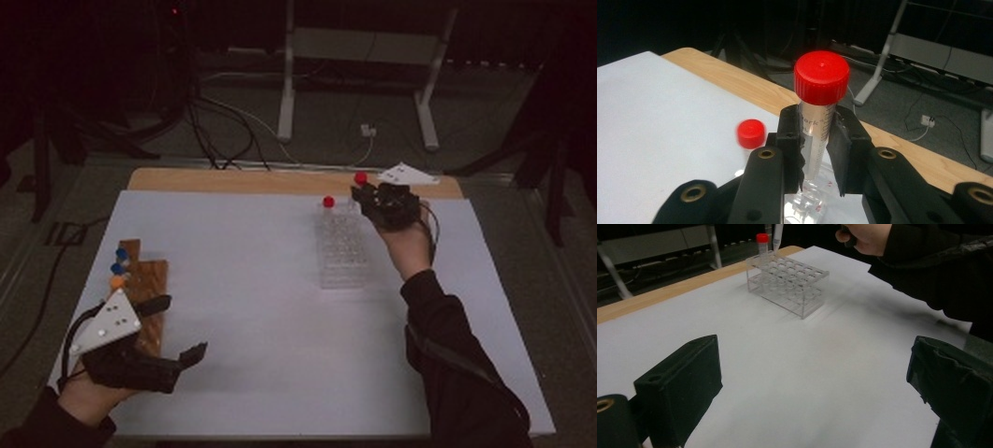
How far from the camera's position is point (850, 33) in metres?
1.970

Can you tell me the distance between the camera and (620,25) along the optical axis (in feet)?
2.844

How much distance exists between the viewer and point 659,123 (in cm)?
31.0

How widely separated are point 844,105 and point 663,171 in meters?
1.223

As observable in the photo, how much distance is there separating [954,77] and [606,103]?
84.57 inches

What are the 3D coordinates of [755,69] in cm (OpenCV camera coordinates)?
(-29.4, -31.5, 152.1)

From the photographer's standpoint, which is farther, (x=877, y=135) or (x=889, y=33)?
(x=889, y=33)

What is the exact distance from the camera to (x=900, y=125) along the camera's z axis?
1.249 metres

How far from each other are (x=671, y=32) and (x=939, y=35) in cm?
173.5

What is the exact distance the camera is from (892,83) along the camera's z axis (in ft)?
5.306

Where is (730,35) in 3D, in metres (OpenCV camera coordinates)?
(-0.450, -0.542, 1.432)

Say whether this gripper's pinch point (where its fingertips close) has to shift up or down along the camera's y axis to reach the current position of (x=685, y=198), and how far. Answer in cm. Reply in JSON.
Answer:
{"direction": "down", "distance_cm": 1.7}

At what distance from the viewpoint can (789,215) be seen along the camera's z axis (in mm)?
156

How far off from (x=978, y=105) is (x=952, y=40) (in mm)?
517

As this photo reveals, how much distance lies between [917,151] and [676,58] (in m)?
0.559

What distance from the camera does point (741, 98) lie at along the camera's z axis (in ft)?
1.209

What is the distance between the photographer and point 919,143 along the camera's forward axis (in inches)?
45.13

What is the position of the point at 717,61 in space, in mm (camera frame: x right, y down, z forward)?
(-192, -122, 500)

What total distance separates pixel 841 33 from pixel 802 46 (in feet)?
2.257

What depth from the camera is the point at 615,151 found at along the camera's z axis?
0.885ft

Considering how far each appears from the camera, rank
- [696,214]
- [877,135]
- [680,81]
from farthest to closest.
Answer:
[680,81] > [877,135] > [696,214]

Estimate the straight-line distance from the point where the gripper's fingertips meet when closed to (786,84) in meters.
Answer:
1.409

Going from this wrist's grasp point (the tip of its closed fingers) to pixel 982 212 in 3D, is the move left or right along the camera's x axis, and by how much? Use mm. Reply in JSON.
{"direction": "right", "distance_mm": 38}

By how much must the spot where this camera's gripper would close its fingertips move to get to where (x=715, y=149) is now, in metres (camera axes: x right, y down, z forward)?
(-0.119, 0.047, 0.169)

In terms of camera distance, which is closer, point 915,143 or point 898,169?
point 898,169

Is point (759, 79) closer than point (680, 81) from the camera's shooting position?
No

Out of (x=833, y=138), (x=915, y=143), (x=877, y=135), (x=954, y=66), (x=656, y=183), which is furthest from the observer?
(x=954, y=66)
